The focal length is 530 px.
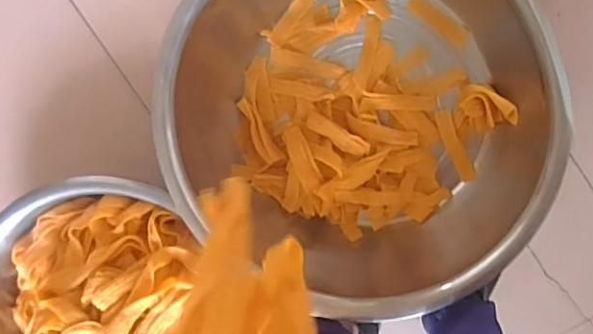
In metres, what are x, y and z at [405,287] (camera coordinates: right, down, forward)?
(0.222, 0.238, 1.077)

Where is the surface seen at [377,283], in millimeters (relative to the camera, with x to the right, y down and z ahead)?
(167, 231, 1087)

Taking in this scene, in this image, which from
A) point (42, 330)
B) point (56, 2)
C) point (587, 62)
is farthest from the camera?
point (56, 2)

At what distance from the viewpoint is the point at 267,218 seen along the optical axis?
1.043m

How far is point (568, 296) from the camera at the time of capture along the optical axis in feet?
3.099

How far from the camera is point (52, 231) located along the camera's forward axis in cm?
99.9

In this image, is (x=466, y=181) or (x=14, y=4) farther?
(x=14, y=4)

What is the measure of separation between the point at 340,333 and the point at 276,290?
57.5 centimetres

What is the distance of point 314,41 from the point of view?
0.952 metres

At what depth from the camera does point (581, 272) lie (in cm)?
93.4

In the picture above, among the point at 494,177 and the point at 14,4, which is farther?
the point at 14,4

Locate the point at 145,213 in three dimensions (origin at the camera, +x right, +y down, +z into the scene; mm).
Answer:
(-245, 74, 930)

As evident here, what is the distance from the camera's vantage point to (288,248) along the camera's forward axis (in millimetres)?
563

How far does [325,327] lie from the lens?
2.913 ft

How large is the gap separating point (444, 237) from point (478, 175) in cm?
14.1

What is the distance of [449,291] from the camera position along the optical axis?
0.812 metres

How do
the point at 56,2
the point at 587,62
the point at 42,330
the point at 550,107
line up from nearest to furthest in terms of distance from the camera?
the point at 550,107 → the point at 587,62 → the point at 42,330 → the point at 56,2

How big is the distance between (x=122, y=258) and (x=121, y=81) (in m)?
0.353

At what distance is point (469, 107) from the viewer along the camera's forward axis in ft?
2.938

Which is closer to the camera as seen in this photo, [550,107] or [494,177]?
[550,107]

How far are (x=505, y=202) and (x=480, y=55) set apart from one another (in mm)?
256

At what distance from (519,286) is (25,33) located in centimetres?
105.8

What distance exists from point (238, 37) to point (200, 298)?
707 mm
